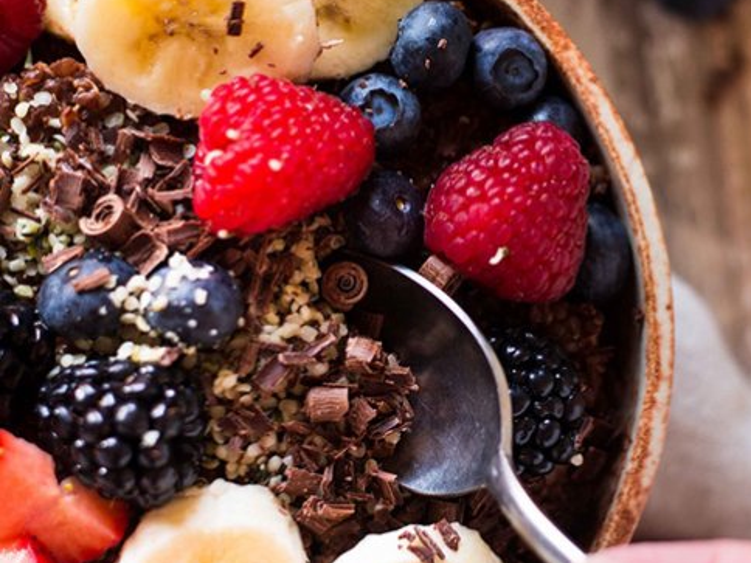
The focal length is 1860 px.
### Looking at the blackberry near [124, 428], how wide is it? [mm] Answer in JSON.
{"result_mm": 19}

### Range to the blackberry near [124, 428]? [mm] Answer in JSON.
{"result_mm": 251}

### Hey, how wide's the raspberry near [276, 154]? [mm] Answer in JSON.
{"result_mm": 21}

